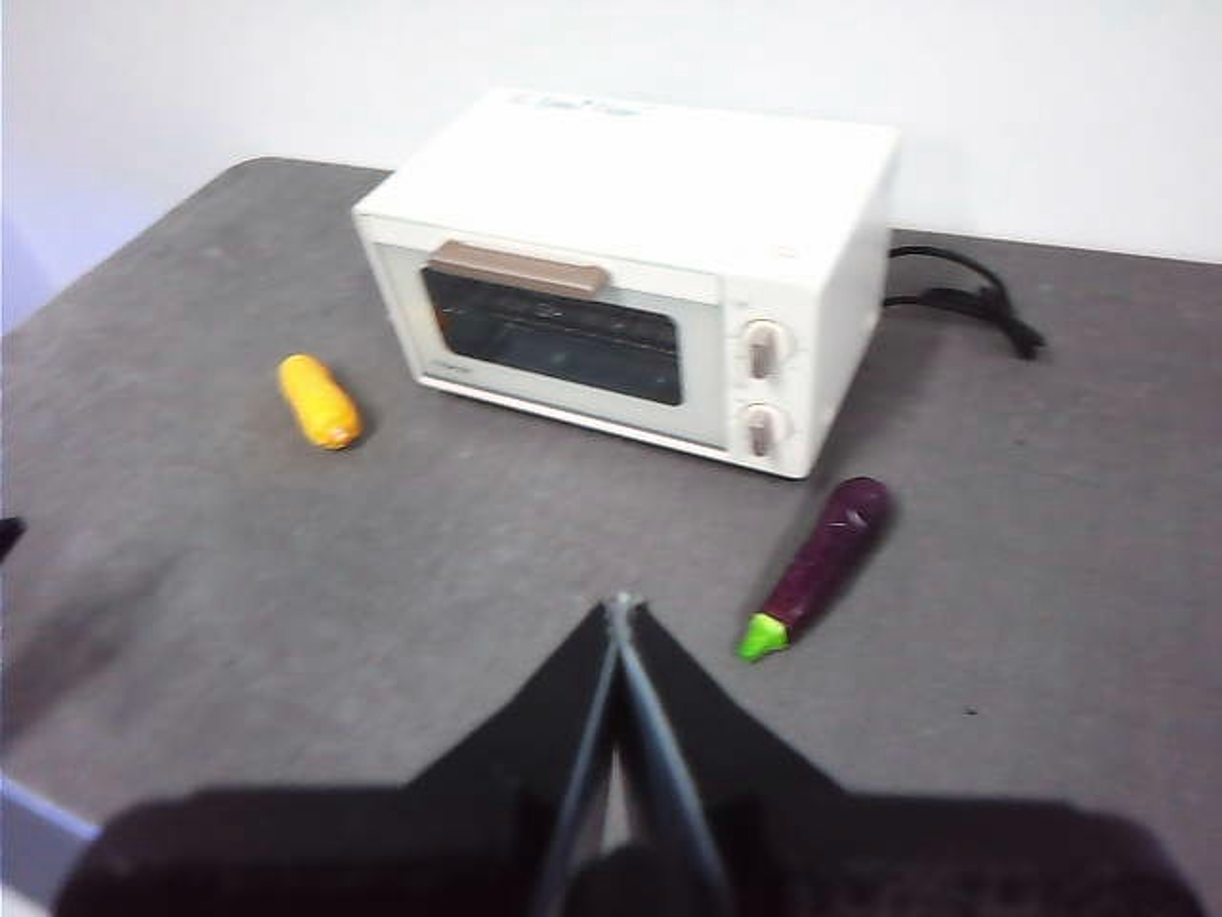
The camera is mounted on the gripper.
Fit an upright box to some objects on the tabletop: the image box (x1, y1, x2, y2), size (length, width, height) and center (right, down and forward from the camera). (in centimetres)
purple eggplant: [739, 478, 892, 661], [15.4, 3.7, 4.1], [14.5, 8.1, 59.2] cm

